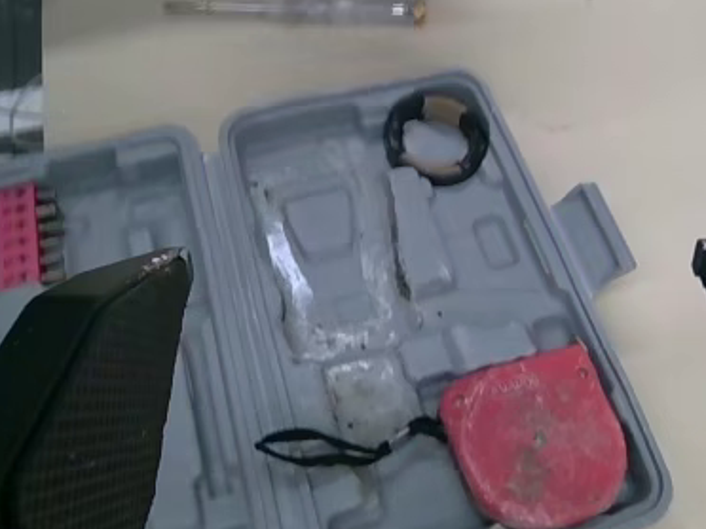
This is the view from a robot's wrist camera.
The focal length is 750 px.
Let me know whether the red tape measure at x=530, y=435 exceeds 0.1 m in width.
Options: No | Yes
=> No
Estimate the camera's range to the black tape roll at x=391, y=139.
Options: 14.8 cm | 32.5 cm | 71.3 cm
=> 32.5 cm
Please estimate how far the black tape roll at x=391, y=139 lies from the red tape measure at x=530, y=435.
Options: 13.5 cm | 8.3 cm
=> 13.5 cm
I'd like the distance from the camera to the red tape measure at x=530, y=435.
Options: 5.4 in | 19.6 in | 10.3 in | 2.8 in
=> 10.3 in
